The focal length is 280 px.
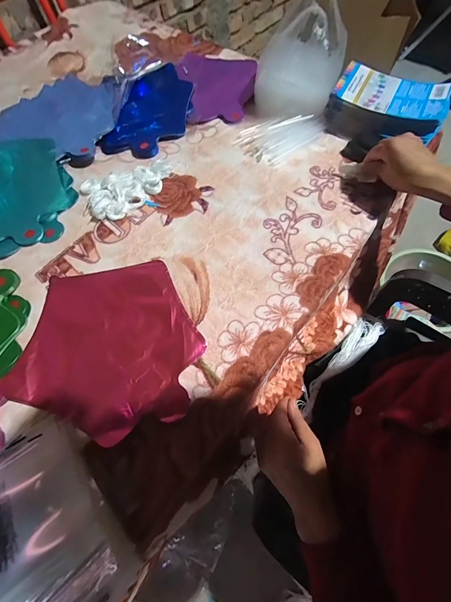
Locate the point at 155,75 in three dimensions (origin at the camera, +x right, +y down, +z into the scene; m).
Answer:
(-0.148, -0.488, 0.614)

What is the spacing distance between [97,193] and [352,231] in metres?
0.417

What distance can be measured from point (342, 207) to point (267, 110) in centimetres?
26.4

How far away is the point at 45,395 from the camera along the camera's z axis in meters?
0.354

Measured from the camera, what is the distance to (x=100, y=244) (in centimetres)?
45.7

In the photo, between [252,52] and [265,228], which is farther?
[252,52]

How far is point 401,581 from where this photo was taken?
0.250 meters

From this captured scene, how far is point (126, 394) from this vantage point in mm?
349

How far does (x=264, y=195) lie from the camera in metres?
0.472

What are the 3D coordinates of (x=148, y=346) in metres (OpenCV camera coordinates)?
(-0.098, 0.059, 0.375)

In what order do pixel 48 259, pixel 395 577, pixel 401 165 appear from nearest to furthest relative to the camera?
pixel 395 577, pixel 401 165, pixel 48 259

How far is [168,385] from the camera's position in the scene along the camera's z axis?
0.351 metres

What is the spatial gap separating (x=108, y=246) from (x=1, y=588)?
389 millimetres

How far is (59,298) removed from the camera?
1.366 feet

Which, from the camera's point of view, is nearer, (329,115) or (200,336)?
(200,336)

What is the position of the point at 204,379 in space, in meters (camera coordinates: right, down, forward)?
(-0.025, 0.096, 0.353)

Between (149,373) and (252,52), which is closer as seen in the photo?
(149,373)

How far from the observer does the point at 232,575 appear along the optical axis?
870 millimetres

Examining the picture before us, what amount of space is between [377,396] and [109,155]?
1.993 feet

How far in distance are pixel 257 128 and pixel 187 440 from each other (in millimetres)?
533

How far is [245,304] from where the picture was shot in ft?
1.284

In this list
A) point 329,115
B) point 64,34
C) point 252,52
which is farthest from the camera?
point 252,52

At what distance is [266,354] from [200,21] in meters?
1.348
